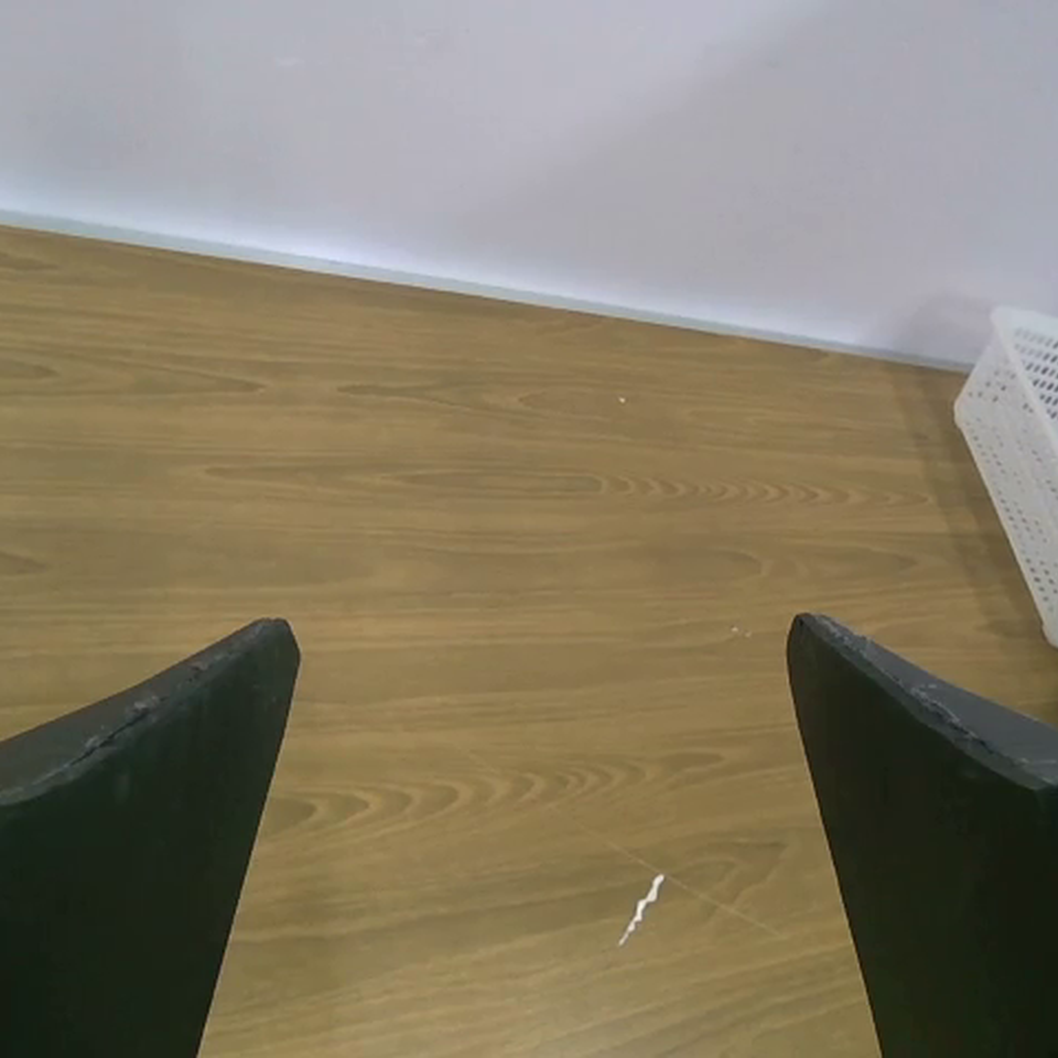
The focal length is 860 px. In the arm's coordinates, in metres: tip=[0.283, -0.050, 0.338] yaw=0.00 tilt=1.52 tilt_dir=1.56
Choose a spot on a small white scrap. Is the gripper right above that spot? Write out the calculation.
Small white scrap: at (660, 880)
Going straight down, the gripper lands at: (312, 949)
Gap right in the picture ≈ 0.186 m
Gap up in the picture ≈ 0.048 m
Picture right, in the arm's axes = (cos(yaw), sin(yaw)) = (cos(0.00), sin(0.00)) = (1.000, 0.000)
Picture up, in the arm's axes = (-sin(yaw), cos(yaw)) = (0.000, 1.000)
Move = gap right × picture right + gap up × picture up = 0.186 × (1.000, 0.000) + 0.048 × (0.000, 1.000) = (0.186, 0.048) m
Target = tip + move = (0.283, -0.050) + (0.186, 0.048) = (0.469, -0.002) m
Distance to move = √(0.186² + 0.048²) = 0.192 m
Lined up (within 0.02 m)? 0.192 ≥ 0.02, so no
